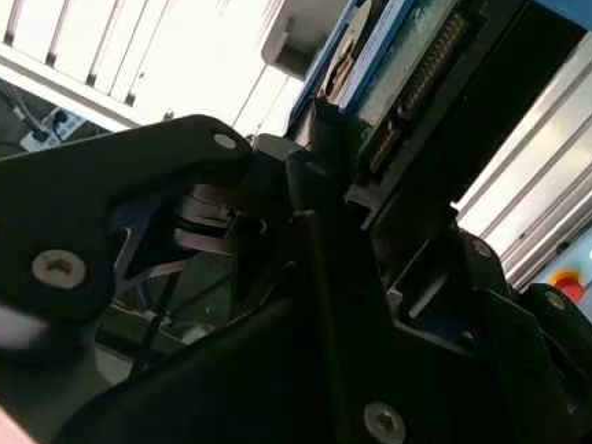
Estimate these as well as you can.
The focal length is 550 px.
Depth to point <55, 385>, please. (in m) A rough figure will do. 0.07 m
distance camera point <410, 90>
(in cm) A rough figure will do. 11 cm
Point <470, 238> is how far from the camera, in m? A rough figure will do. 0.12 m
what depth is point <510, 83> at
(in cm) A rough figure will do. 10 cm
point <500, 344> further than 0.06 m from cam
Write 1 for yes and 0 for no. 1
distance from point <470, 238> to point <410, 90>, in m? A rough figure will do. 0.04 m
